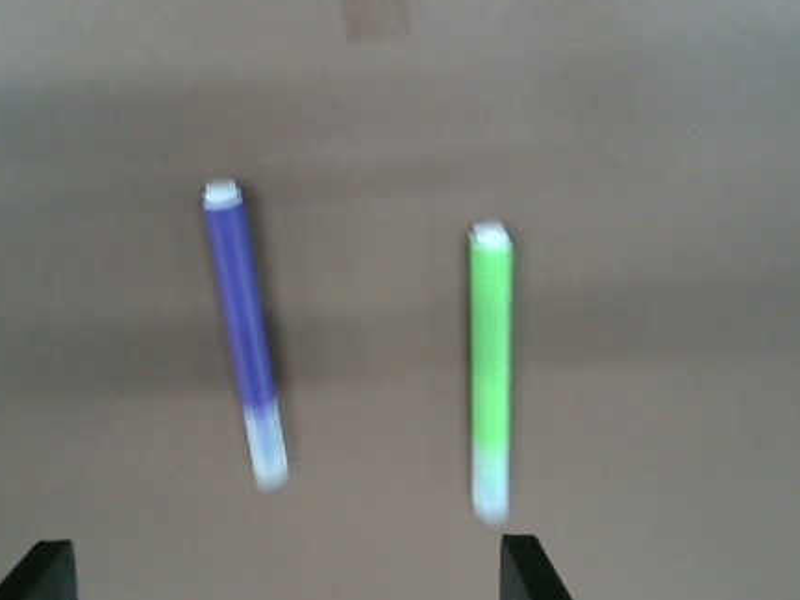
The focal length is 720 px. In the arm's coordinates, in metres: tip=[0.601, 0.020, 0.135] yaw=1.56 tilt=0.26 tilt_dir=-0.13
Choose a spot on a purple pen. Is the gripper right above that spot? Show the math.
Purple pen: pixel (243, 330)
Where the gripper would land: (322, 310)
Offset right in the image ≈ -0.032 m
Offset up in the image ≈ -0.005 m
Image right, in the arm's axes = (cos(yaw), sin(yaw)) = (cos(1.56), sin(1.56)) = (0.011, 1.000)
Image up, in the arm's axes = (-sin(yaw), cos(yaw)) = (-1.000, 0.011)
Move = offset right × image right + offset up × image up = -0.032 × (0.011, 1.000) + (-0.005) × (-1.000, 0.011) = (0.005, -0.032) m
New position = tip + move = (0.601, 0.020) + (0.005, -0.032) = (0.606, -0.012) m
Distance to move = √(0.005² + (-0.032)²) = 0.032 m
Lined up (within 0.02 m)? 0.032 ≥ 0.02, so no
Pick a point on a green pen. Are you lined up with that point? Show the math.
Green pen: pixel (489, 365)
Where the gripper would land: (322, 310)
Offset right in the image ≈ 0.070 m
Offset up in the image ≈ -0.022 m
Image right, in the arm's axes = (cos(yaw), sin(yaw)) = (cos(1.56), sin(1.56)) = (0.011, 1.000)
Image up, in the arm's axes = (-sin(yaw), cos(yaw)) = (-1.000, 0.011)
Move = offset right × image right + offset up × image up = 0.070 × (0.011, 1.000) + (-0.022) × (-1.000, 0.011) = (0.023, 0.070) m
New position = tip + move = (0.601, 0.020) + (0.023, 0.070) = (0.624, 0.090) m
Distance to move = √(0.023² + 0.070²) = 0.074 m
Lined up (within 0.02 m)? 0.074 ≥ 0.02, so no
